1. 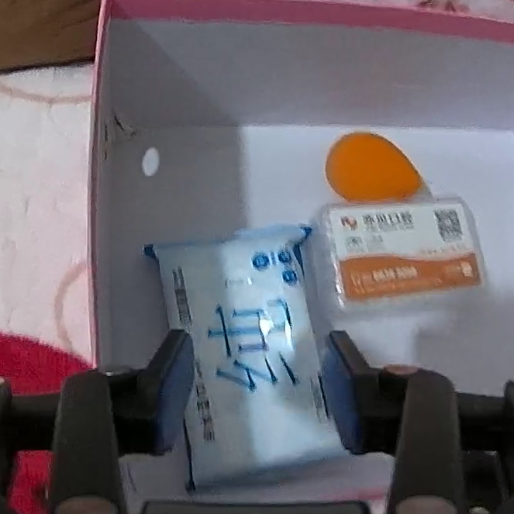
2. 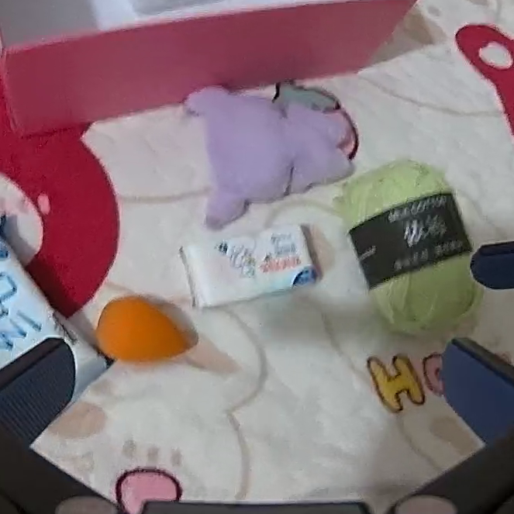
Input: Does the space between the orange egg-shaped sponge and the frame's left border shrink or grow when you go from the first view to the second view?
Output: shrink
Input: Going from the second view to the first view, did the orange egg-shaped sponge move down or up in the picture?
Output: up
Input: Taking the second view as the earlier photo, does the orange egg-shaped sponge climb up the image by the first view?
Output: yes
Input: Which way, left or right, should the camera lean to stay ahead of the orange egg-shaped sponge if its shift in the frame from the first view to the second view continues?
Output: left
